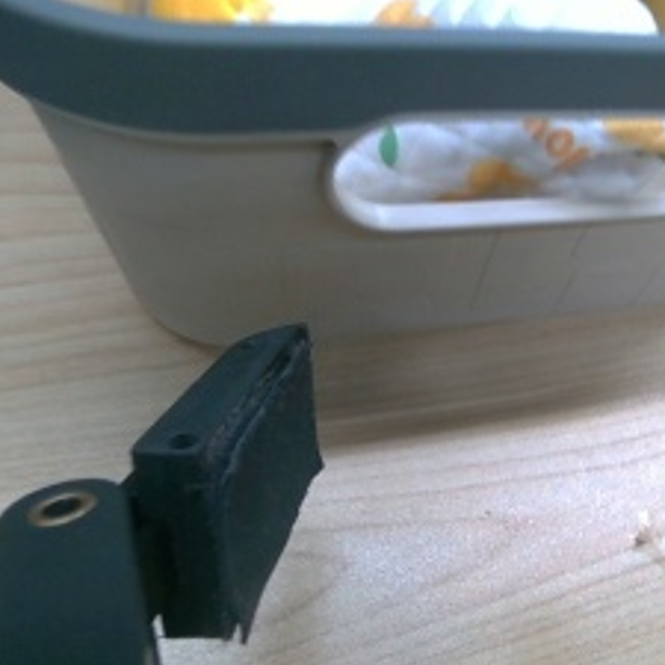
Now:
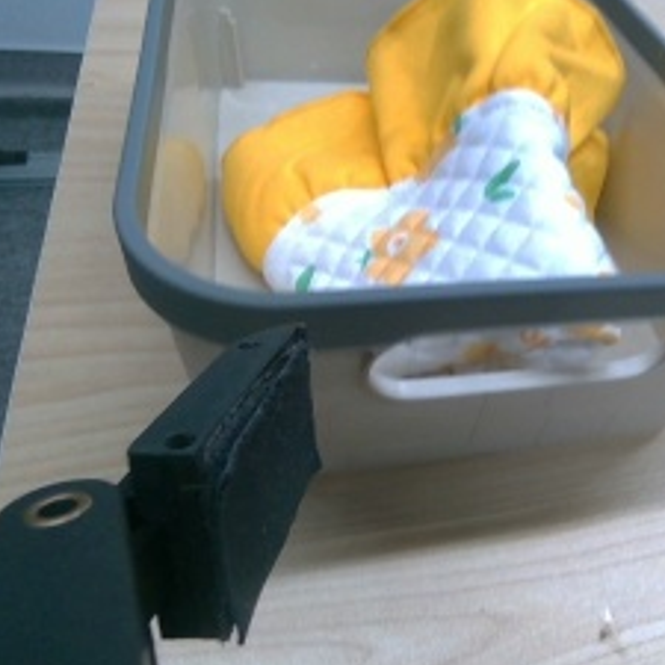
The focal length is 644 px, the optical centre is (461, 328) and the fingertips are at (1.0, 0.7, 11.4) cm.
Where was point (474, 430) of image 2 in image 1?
[478, 287]
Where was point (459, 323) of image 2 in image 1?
[458, 101]
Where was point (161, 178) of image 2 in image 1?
out of view
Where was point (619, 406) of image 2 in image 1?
out of view
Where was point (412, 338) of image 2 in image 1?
[392, 124]
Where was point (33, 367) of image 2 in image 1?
out of view
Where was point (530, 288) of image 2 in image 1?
[561, 43]
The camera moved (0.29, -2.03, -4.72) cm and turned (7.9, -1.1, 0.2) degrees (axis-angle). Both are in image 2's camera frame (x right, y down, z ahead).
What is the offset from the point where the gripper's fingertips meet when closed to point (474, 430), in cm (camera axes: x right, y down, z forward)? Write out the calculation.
Match in image 1: (478, 287)
Lens distortion: small
Corrected for the turn = (478, 287) rotated by (-7.9, 1.1, -0.2) degrees = (490, 376)
Shift in y = 376 - 430 = -54 px
Pixels from centre = 376 - 328 = 48 px
Depth = (focal length * move down - pixels from centre * move ahead) / shift = (644 * (-2.03) - 48 * (-4.72)) / (-54) = (-1307.32 - (-226.56)) / (-54) = -1080.76 / (-54) = 20.0 cm
Right of the camera = (x - centre x) * depth / focal length = (474 - 461) * 20.0 / 644 = 0.4 cm
Down from the camera = (y - centre y) * depth / focal length = (430 - 328) * 20.0 / 644 = 3.2 cm
Offset = (right, down, depth) - fingertips = (0.4, 3.2, 20.0) - (1.0, 0.7, 11.4) = (-0.6, 2.5, 8.6) cm
Between the fingers? no
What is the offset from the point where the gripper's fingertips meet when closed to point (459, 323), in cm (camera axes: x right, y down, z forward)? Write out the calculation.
Match in image 1: (458, 101)
Lens distortion: small
Corrected for the turn = (458, 101) rotated by (-7.9, 1.1, -0.2) degrees = (470, 197)
Shift in y = 197 - 323 = -126 px
Pixels from centre = 197 - 328 = -131 px
Depth = (focal length * move down - pixels from centre * move ahead) / shift = (644 * (-2.03) - (-131) * (-4.72)) / (-126) = (-1307.32 - 618.32) / (-126) = -1925.64 / (-126) = 15.3 cm
Right of the camera = (x - centre x) * depth / focal length = (459 - 461) * 15.3 / 644 = 0.0 cm
Down from the camera = (y - centre y) * depth / focal length = (323 - 328) * 15.3 / 644 = -0.1 cm
Offset = (right, down, depth) - fingertips = (0.0, -0.1, 15.3) - (1.0, 0.7, 11.4) = (-1.0, -0.8, 3.9) cm
Between the fingers? no
